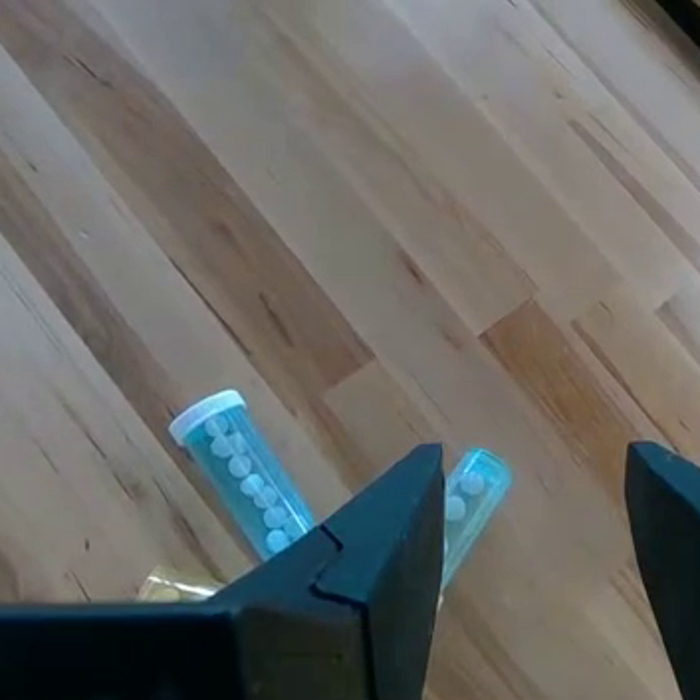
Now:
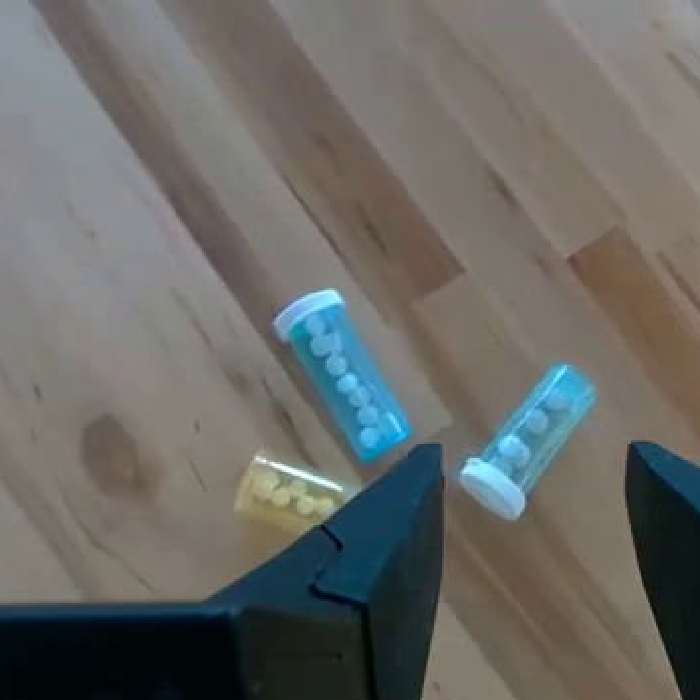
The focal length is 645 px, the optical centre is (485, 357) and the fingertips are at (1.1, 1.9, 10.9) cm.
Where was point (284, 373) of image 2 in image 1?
[184, 479]
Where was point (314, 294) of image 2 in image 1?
[213, 395]
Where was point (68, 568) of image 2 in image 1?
out of view
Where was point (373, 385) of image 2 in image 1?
[279, 485]
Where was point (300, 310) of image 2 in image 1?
[199, 412]
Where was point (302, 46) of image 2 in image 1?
[200, 136]
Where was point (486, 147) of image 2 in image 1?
[395, 227]
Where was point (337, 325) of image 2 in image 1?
[238, 425]
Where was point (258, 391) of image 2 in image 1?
[156, 501]
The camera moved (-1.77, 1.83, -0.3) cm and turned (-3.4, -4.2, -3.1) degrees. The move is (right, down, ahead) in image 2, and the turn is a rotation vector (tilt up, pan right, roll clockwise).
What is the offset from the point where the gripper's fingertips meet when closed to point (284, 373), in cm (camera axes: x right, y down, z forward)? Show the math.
Match in image 1: (184, 479)
Lens distortion: small
Without the rotation = (184, 479) rotated by (3.4, 4.2, 3.1) degrees = (237, 422)
Shift in y = 422 − 373 = 49 px
Pixels from centre = 422 − 357 = 65 px
Depth = (focal length × move down − pixels from centre × move ahead) / shift = (645 × 1.83 − 65 × (-0.3)) / 49 = (1180.35 − (-19.5)) / 49 = 1199.85 / 49 = 24.5 cm
Right of the camera = (x − centre x) × depth / focal length = (284 − 485) × 24.5 / 645 = -7.6 cm
Down from the camera = (y − centre y) × depth / focal length = (373 − 357) × 24.5 / 645 = 0.6 cm
Offset = (right, down, depth) − fingertips = (-7.6, 0.6, 24.5) − (1.1, 1.9, 10.9) = (-8.7, -1.3, 13.6) cm
Is that point where the fingertips would close? no
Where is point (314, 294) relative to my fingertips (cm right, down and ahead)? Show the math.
Match in image 1: (213, 395)
Lens distortion: small
Without the rotation = (213, 395) rotated by (3.4, 4.2, 3.1) degrees = (267, 343)
Shift in y = 343 − 294 = 49 px
Pixels from centre = 343 − 357 = -14 px
Depth = (focal length × move down − pixels from centre × move ahead) / shift = (645 × 1.83 − (-14) × (-0.3)) / 49 = (1180.35 − 4.2) / 49 = 1176.15 / 49 = 24.0 cm
Right of the camera = (x − centre x) × depth / focal length = (314 − 485) × 24.0 / 645 = -6.4 cm
Down from the camera = (y − centre y) × depth / focal length = (294 − 357) × 24.0 / 645 = -2.3 cm
Offset = (right, down, depth) − fingertips = (-6.4, -2.3, 24.0) − (1.1, 1.9, 10.9) = (-7.5, -4.2, 13.1) cm
Is that point where the fingertips would close? no
